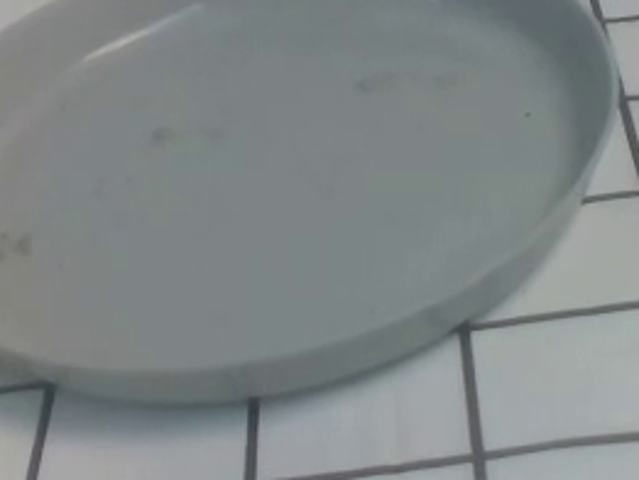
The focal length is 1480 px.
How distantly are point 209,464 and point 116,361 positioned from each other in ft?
0.135

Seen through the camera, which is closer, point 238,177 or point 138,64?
point 238,177

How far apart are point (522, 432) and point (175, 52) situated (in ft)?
0.624

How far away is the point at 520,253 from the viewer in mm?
334

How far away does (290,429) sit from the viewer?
0.324 meters

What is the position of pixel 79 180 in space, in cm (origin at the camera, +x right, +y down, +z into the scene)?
(-6.5, -1.6, 40.7)

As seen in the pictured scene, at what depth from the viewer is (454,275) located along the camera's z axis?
13.73 inches

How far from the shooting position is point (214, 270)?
0.367 m

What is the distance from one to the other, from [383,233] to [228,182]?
0.050m

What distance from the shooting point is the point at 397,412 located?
32.2 centimetres

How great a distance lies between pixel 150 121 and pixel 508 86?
0.101 metres

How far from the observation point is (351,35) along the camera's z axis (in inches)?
17.34

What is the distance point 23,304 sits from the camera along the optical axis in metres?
0.370

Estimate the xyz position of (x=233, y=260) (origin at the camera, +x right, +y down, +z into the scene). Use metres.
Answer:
(-0.021, 0.005, 0.369)

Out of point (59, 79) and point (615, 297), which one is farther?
point (59, 79)

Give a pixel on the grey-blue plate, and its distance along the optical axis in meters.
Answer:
[258,165], 0.398 meters

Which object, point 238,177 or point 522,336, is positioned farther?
point 238,177

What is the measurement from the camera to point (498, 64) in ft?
1.358
